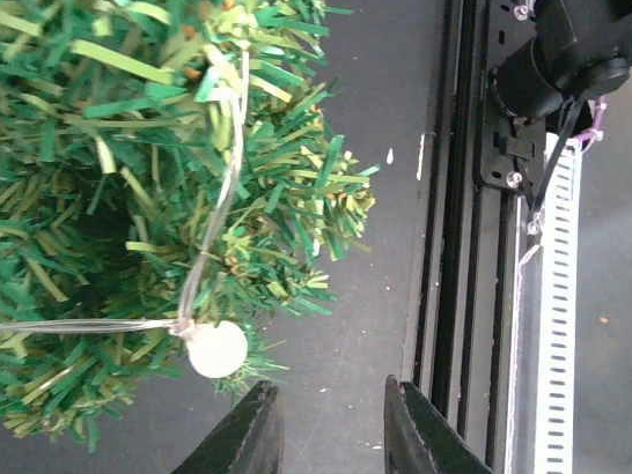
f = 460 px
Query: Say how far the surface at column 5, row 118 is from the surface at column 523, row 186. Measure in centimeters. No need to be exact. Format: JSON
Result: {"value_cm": 41}
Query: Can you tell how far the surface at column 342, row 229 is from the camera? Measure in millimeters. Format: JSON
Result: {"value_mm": 133}
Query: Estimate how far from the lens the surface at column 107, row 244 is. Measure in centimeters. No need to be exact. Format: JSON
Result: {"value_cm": 14}
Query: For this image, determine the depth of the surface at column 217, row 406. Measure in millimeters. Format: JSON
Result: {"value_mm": 323}
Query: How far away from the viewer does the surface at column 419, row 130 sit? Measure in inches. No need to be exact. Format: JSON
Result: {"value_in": 16}
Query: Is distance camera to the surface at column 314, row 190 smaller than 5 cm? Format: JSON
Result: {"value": false}
